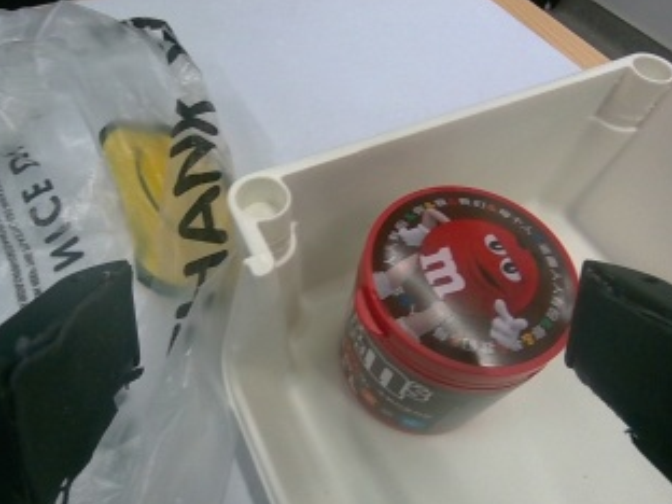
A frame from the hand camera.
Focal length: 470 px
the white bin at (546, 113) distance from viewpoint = 19.3 centimetres.
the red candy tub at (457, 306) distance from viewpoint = 13.1 centimetres.
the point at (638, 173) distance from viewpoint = 21.9 centimetres.
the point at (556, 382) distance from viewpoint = 20.2 centimetres.
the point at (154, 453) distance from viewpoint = 13.0 centimetres.
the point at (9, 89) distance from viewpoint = 22.6 centimetres.
